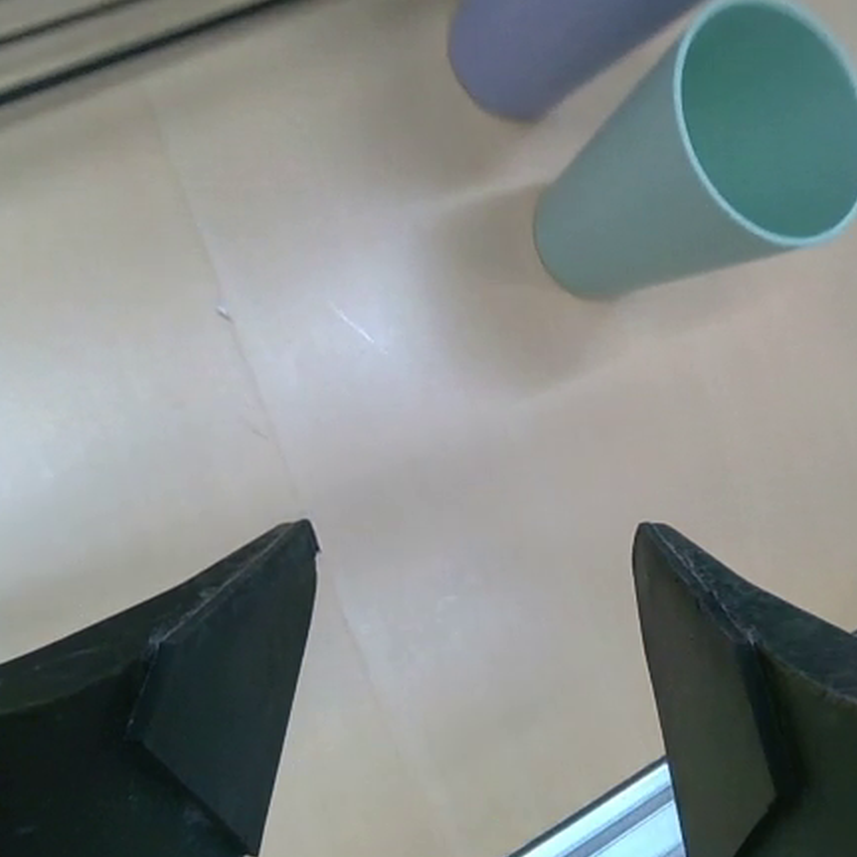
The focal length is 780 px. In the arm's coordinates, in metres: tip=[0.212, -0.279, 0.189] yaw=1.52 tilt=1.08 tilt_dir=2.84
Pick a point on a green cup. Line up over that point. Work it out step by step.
Green cup: at (730, 162)
Spot straight below the gripper: (307, 547)
Gap right in the image: about 0.150 m
Gap up in the image: about 0.154 m
Image right, in the arm's axes = (cos(yaw), sin(yaw)) = (cos(1.52), sin(1.52)) = (0.051, 0.999)
Image up, in the arm's axes = (-sin(yaw), cos(yaw)) = (-0.999, 0.051)
Move = gap right * image right + gap up * image up = 0.150 * (0.051, 0.999) + 0.154 * (-0.999, 0.051) = (-0.146, 0.158) m
Goal = tip + move = (0.212, -0.279) + (-0.146, 0.158) = (0.066, -0.121) m
Distance to move = sqrt((-0.146)^2 + 0.158^2) = 0.215 m
Lined up already (within 0.02 m)? 0.215 >= 0.02, so no
